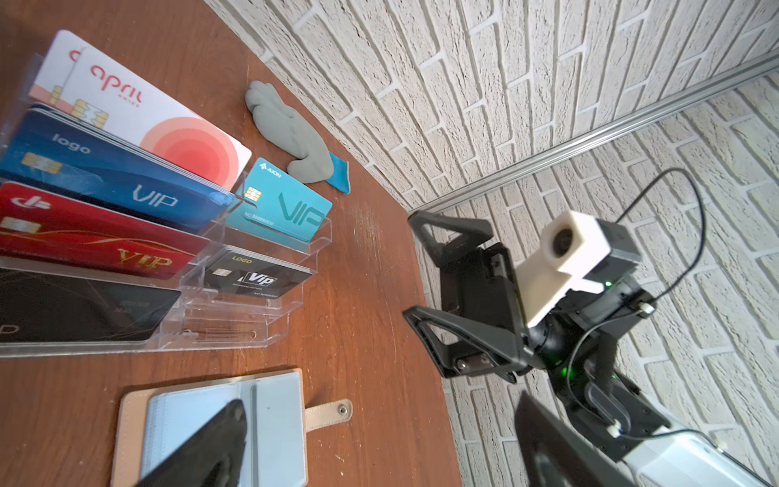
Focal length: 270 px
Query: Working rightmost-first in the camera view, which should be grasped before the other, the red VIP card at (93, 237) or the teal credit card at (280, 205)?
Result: The teal credit card
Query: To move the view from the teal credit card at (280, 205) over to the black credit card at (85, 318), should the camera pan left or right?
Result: Left
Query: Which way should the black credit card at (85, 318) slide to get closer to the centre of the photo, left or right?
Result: Right
